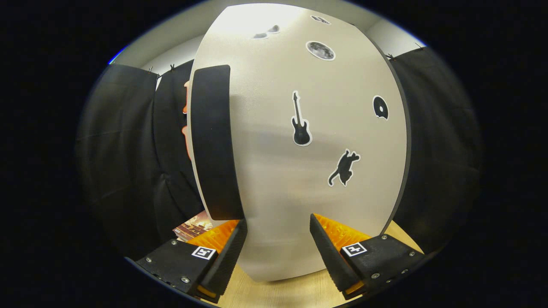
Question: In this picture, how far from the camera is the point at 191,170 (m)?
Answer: 0.742

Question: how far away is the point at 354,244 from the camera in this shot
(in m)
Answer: 0.069

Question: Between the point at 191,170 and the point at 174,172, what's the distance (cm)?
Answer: 14.6

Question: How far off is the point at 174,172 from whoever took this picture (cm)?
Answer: 72.6

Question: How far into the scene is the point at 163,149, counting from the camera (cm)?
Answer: 68.5

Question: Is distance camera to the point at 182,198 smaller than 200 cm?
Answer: Yes

